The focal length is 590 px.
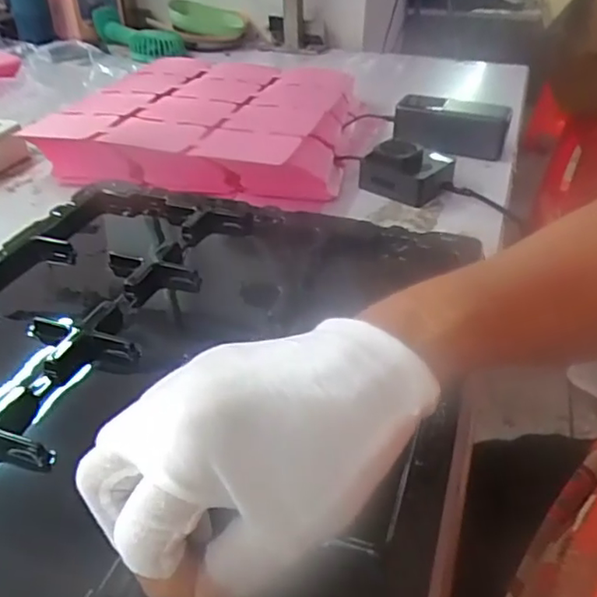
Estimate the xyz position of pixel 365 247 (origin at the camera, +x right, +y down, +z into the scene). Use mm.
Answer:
(51, -39, 448)

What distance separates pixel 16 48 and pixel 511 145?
2.781ft

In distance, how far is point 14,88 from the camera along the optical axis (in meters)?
0.799

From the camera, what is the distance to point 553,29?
151.1cm

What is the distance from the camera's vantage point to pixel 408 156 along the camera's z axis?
1.919ft

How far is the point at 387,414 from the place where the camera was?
0.682 feet

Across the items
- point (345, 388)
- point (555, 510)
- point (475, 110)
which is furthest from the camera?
point (475, 110)

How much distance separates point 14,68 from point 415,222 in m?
0.698

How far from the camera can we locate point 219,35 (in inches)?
42.82

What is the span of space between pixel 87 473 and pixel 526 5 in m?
1.583

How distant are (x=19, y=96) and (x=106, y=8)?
16.97 inches

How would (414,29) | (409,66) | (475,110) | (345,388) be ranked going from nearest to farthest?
(345,388) → (475,110) → (409,66) → (414,29)

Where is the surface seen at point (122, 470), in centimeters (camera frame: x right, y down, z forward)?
(-6.5, 6.3, 21.5)

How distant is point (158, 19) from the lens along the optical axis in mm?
1231

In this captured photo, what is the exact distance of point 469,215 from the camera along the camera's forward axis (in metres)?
0.586

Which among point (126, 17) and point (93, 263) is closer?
point (93, 263)

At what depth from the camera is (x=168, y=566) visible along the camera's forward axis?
203mm

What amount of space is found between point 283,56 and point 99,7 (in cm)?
37.7

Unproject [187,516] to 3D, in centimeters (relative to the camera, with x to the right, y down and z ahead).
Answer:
(-3.8, 7.4, 19.9)

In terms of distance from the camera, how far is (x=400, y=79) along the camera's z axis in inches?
40.62

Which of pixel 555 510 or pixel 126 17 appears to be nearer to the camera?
pixel 555 510

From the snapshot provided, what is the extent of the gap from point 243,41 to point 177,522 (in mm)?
1099
